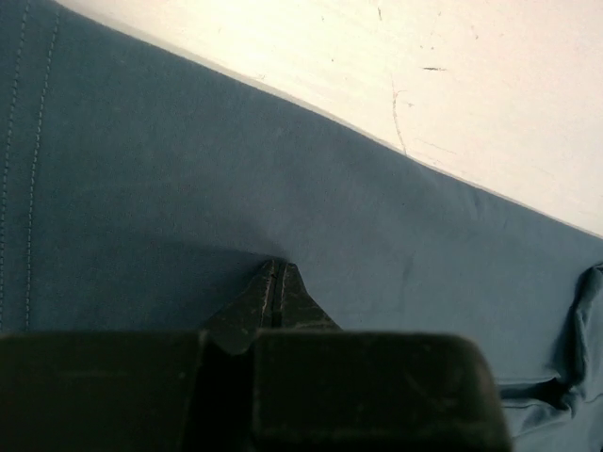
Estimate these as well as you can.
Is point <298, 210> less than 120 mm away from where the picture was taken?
nope
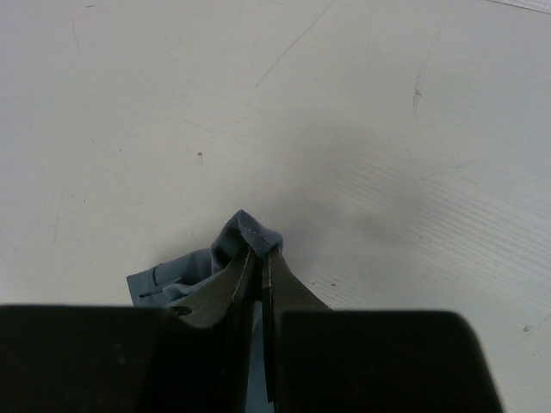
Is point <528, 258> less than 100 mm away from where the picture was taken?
nope
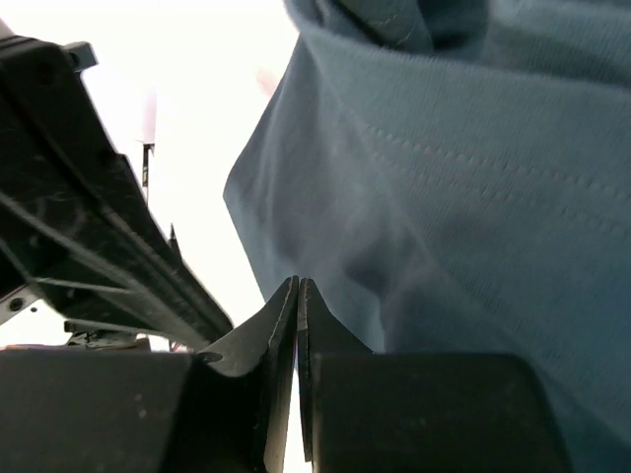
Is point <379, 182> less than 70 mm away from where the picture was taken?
nope
